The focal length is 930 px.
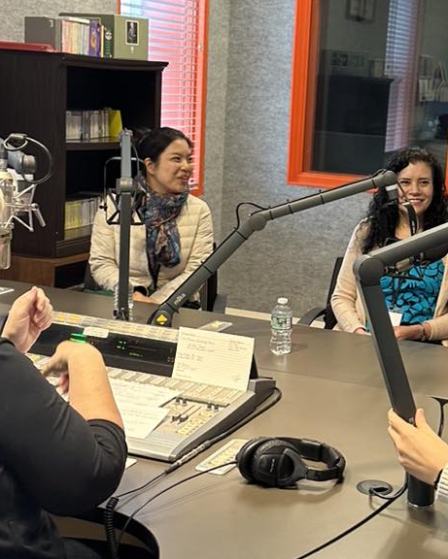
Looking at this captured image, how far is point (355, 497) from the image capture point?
157cm

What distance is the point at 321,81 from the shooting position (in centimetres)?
537

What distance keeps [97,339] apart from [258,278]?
135 inches

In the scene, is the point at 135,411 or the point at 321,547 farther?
the point at 135,411

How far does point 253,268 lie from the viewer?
5601 millimetres

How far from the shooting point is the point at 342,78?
5.33m

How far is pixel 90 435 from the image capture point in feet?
4.75

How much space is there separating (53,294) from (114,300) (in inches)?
7.8

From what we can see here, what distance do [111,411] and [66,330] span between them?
2.57 ft

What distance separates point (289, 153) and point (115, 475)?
4.14 meters

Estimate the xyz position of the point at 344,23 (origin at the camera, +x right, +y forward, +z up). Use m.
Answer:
(0.70, 5.26, 1.49)

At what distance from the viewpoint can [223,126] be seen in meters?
5.60

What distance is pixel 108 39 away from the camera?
4033mm

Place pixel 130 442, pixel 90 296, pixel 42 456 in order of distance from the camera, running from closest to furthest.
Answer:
pixel 42 456, pixel 130 442, pixel 90 296

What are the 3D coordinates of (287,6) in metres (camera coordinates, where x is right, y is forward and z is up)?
(0.37, 5.30, 1.60)

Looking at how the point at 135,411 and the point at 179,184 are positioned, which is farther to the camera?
the point at 179,184

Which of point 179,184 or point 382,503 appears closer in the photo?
point 382,503

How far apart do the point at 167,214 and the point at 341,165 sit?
7.38ft

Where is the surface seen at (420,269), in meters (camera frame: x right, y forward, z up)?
(0.66, 3.06, 0.03)

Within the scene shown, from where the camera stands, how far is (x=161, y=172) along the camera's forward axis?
3.41 meters

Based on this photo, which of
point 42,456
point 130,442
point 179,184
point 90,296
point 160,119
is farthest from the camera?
point 160,119

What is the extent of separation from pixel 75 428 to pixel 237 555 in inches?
12.0

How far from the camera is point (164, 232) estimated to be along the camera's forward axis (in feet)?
11.1
